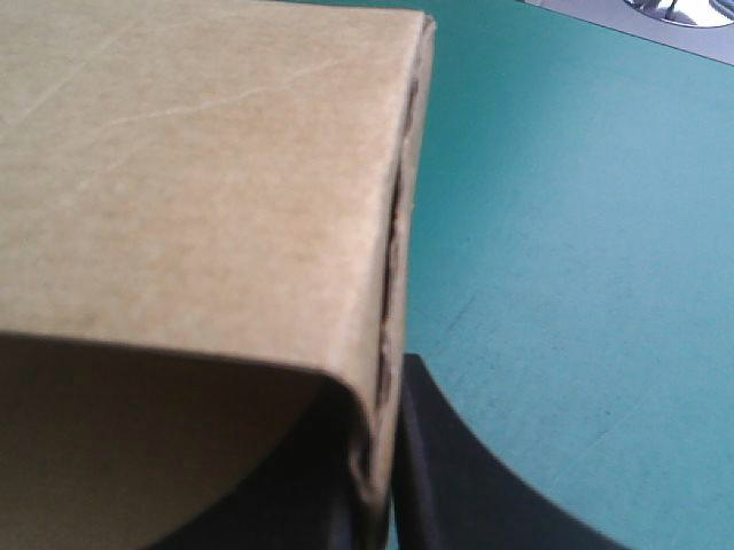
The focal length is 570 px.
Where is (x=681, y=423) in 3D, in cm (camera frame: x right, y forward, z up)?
(14.5, 26.3, -8.1)

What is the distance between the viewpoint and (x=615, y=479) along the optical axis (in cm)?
24.6

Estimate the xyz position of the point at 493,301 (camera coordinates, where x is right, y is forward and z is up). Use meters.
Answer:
(0.067, 0.296, -0.028)

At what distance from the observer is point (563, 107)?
1.291 ft

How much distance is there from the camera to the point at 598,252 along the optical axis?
0.318 m

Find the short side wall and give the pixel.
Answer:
(208,172)

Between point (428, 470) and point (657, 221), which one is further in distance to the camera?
point (657, 221)

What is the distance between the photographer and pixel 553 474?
24.5 cm

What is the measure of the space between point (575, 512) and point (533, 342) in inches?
3.08

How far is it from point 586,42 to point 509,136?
133 millimetres

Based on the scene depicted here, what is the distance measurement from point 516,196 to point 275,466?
0.949 ft

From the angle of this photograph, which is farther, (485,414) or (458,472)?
(485,414)

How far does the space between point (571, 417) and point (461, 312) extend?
70 mm

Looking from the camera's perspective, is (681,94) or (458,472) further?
(681,94)

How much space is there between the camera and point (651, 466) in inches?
9.86

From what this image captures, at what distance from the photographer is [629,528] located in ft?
0.768

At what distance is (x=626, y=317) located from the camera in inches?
11.59

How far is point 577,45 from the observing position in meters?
0.438
